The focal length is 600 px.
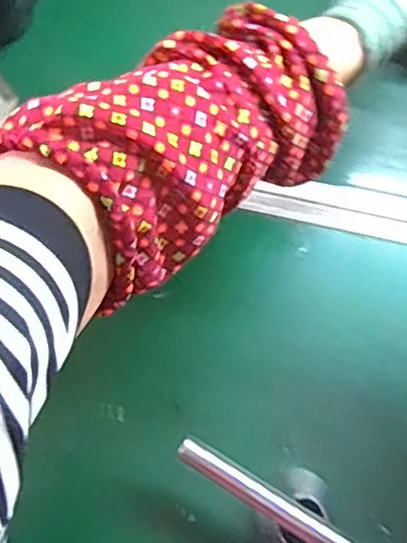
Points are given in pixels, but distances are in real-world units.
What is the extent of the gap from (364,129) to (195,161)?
0.364 meters

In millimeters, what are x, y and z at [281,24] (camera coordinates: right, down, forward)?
(49, -155, 353)

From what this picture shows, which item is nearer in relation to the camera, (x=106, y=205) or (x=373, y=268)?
(x=106, y=205)

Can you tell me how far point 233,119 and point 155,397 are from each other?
0.960ft

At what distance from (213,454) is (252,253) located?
0.582 feet

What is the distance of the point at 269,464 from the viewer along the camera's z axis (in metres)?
0.526

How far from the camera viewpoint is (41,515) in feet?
1.668

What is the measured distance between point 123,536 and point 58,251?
30.5cm

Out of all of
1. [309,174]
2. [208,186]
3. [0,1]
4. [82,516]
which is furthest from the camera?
[0,1]

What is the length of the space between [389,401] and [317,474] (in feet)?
0.284

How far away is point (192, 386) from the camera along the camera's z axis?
0.549 m

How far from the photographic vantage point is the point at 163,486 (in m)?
0.528

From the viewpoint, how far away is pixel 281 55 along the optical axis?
349mm

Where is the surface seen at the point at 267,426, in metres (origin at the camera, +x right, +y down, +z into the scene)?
(0.056, 0.128, 0.536)

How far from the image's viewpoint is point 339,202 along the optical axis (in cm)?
56.4

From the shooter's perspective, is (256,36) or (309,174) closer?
(256,36)

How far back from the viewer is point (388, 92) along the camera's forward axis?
603 millimetres

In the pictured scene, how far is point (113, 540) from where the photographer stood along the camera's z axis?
515 mm

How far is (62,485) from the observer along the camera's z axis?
51.5 centimetres

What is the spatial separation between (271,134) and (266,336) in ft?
0.785

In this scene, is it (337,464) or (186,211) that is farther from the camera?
(337,464)

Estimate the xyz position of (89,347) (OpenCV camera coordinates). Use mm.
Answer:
(-96, 61, 537)

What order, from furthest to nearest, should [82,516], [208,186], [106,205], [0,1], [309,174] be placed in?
[0,1] → [82,516] → [309,174] → [208,186] → [106,205]
